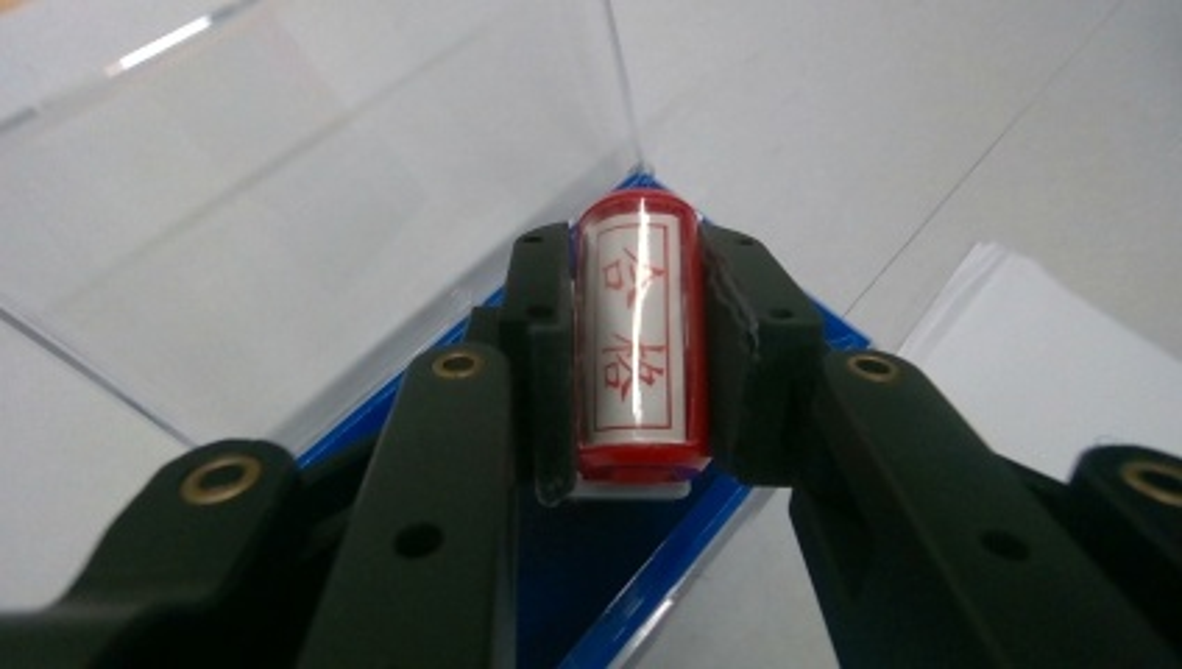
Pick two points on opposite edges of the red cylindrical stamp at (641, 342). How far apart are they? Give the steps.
Real size ≈ 5.0 cm
Endpoints: (641, 190), (641, 480)
Size in the image = 480 − 190 = 290 px
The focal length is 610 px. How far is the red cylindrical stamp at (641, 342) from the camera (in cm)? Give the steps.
Distance = focal length × real size ÷ size in the image = 610 × 5.0 ÷ 290 = 10.5 cm
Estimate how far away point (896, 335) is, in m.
0.180
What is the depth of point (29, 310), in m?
0.174
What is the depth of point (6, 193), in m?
0.192
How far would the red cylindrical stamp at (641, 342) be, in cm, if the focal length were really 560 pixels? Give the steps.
Distance = focal length × real size ÷ size in the image = 560 × 5.0 ÷ 290 = 9.7 cm
